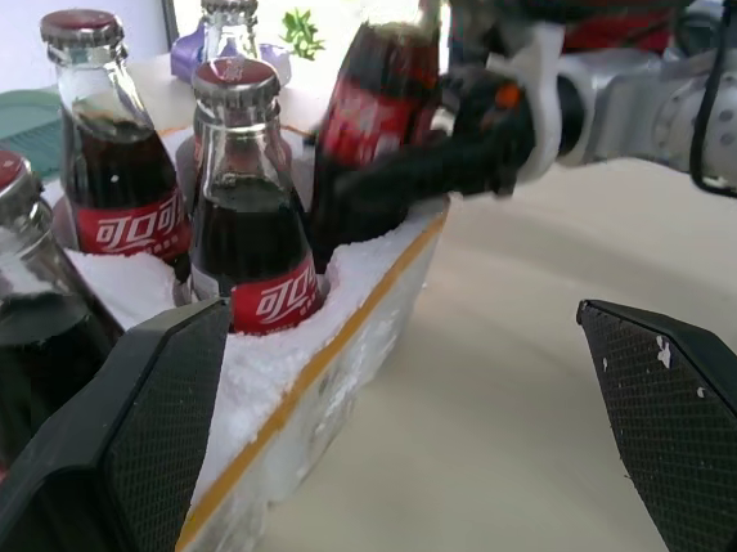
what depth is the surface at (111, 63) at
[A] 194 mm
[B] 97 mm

A

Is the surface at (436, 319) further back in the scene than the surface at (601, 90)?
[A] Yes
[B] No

A

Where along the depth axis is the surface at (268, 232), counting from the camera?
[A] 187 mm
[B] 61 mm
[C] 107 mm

A

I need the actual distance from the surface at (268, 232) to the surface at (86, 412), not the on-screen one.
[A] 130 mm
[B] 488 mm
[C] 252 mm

A

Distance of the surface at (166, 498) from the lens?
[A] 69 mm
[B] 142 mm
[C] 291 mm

A

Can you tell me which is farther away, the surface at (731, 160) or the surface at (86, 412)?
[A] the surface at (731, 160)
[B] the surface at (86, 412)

A

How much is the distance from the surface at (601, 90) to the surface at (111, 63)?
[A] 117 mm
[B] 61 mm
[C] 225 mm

C

